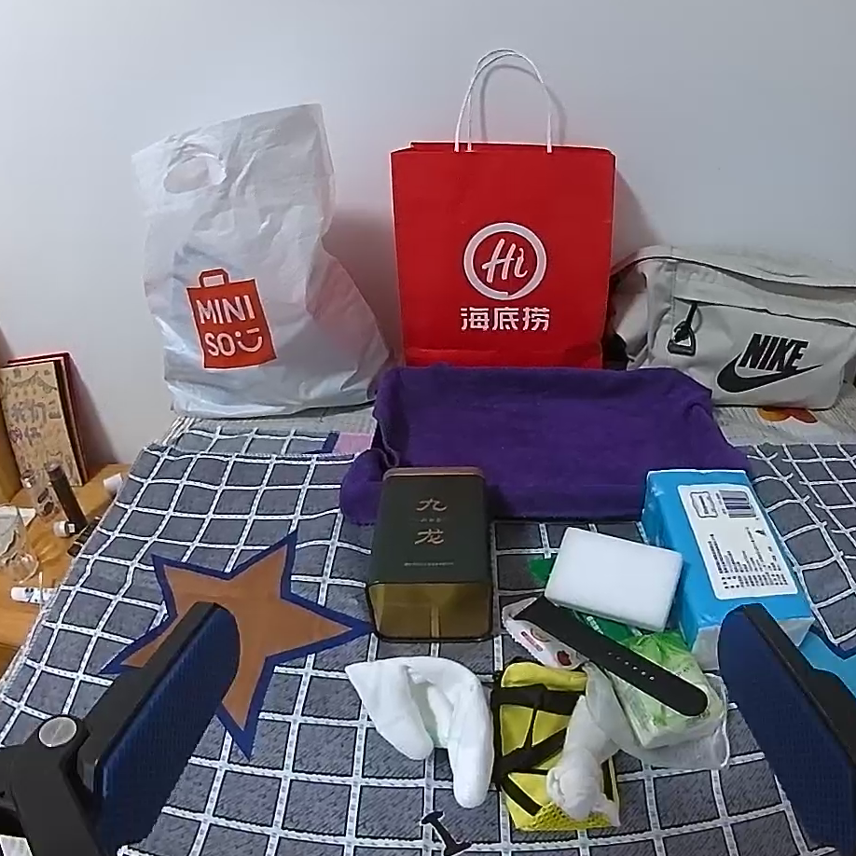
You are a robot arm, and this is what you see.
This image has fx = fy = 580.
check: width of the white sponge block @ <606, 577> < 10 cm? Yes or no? yes
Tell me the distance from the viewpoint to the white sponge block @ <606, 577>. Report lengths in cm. 35.4 cm
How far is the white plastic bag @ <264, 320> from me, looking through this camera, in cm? 51.9 cm
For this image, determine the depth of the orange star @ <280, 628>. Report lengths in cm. 38.2 cm
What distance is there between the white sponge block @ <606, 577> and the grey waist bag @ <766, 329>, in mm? 417 mm
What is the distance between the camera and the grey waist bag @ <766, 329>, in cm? 60.2 cm
